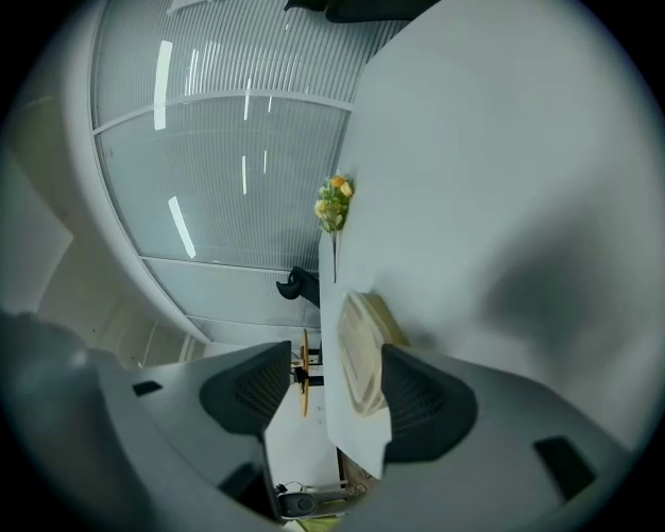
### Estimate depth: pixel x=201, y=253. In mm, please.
The camera is separated from pixel x=201, y=253 by 1005 millimetres.

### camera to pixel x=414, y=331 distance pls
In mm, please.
The image puts pixel x=414, y=331 at a depth of 158 millimetres.

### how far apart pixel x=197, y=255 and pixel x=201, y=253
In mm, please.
Measured in 3D, the distance from pixel x=197, y=255 to pixel x=201, y=253 is 52 millimetres.

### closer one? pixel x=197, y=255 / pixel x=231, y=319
Of pixel x=197, y=255 and pixel x=231, y=319, nearest the camera position is pixel x=197, y=255.

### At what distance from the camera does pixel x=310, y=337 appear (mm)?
The image puts pixel x=310, y=337 at a depth of 2222 millimetres.

